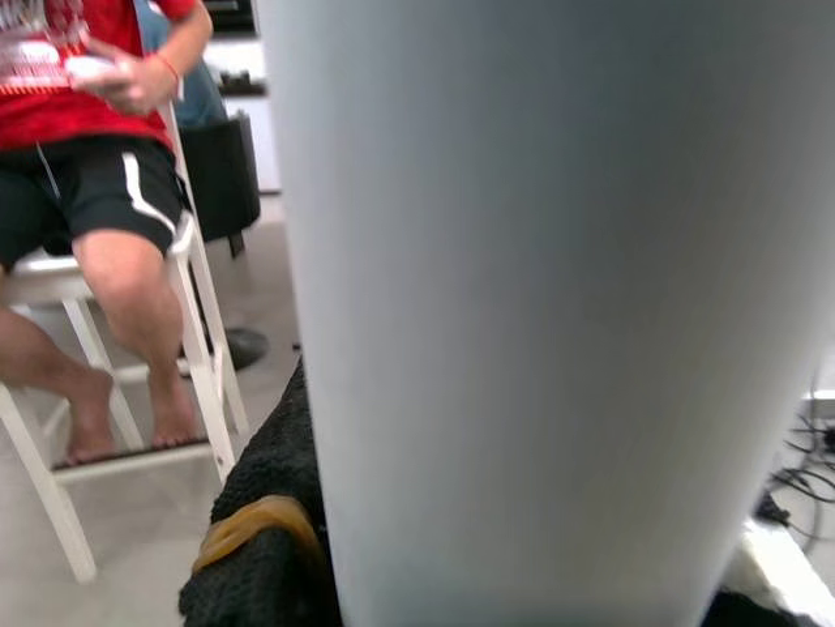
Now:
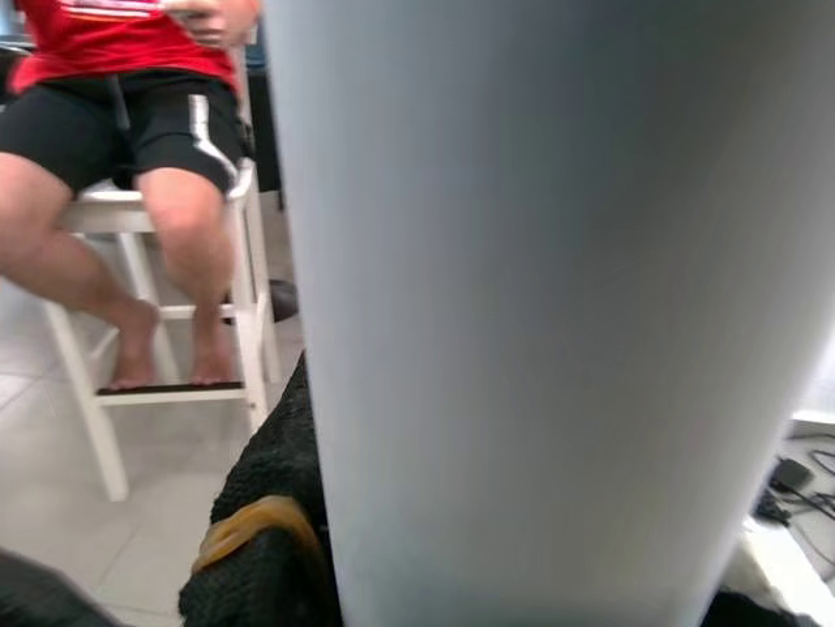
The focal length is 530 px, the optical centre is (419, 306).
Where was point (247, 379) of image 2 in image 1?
[211, 434]
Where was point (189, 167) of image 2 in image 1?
[126, 228]
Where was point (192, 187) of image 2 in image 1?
[131, 247]
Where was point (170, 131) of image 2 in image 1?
[102, 194]
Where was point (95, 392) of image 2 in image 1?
[51, 469]
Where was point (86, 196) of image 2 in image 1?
[20, 268]
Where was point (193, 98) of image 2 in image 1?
[123, 160]
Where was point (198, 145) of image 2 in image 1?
[133, 205]
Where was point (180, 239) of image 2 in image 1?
[124, 300]
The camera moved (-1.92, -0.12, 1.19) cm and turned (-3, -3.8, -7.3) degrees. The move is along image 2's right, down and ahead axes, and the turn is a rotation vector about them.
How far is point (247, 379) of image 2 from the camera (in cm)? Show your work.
Same point in image 1: (211, 434)
Lens distortion: small
Without the rotation = (211, 434) rotated by (3, 3.8, 7.3) degrees = (240, 378)
Disparity in x = 240 - 247 = -7 px, too small to triangulate
Depth by eye ≈ 101.7 cm
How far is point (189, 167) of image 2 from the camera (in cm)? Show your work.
Same point in image 1: (126, 228)
Lens distortion: small
Without the rotation = (126, 228) rotated by (3, 3.8, 7.3) degrees = (181, 169)
Disparity in x = 181 - 189 = -8 px, too small to triangulate
Depth by eye ≈ 83.2 cm
